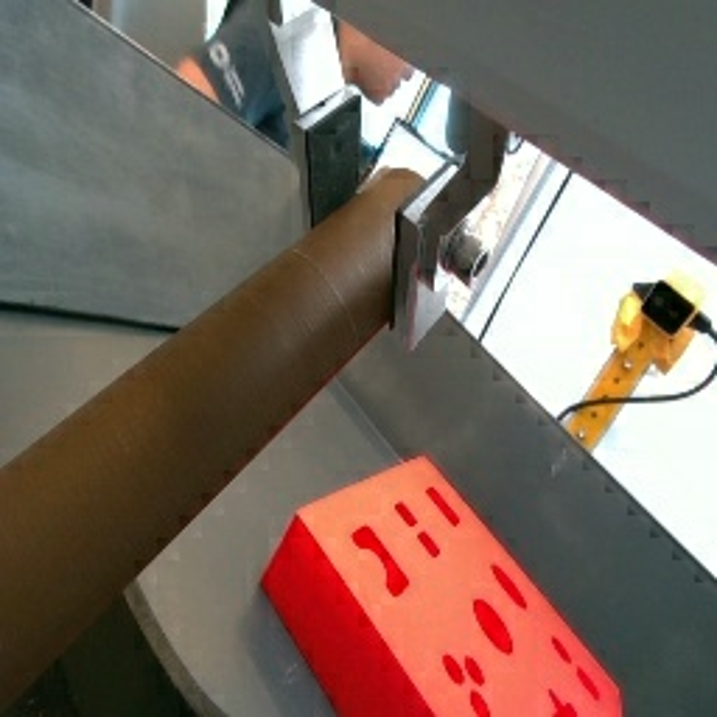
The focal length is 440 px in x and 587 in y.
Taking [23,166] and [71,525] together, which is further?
[23,166]

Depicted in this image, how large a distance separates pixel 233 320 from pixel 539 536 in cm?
47.3

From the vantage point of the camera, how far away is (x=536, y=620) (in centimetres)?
36.9

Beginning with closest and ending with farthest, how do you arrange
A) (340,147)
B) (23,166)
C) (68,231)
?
(340,147)
(23,166)
(68,231)

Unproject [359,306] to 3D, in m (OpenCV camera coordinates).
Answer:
(0.003, -0.011, 0.125)

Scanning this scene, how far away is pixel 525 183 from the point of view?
57.4cm

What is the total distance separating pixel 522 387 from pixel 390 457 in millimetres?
170

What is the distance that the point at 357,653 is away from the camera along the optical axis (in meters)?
0.249

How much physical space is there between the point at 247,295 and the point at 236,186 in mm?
443

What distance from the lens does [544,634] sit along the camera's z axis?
1.183ft

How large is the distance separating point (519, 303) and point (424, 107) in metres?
2.282

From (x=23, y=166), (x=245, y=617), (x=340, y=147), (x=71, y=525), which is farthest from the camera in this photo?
(x=23, y=166)

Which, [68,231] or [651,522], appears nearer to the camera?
[68,231]

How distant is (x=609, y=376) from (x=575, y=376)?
0.096m

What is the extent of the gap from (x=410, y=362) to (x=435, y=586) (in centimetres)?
28.7

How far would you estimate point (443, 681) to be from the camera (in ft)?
0.808

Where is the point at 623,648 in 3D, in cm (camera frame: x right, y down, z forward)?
(27.9, 22.3, 44.3)

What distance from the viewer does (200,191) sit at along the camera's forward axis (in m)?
0.470

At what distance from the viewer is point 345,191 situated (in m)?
0.145

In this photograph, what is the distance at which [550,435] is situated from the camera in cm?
50.1

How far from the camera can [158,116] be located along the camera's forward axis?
17.00 inches

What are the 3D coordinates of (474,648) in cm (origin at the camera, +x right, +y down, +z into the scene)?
(8.2, 14.4, 28.7)

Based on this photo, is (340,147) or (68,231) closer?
(340,147)
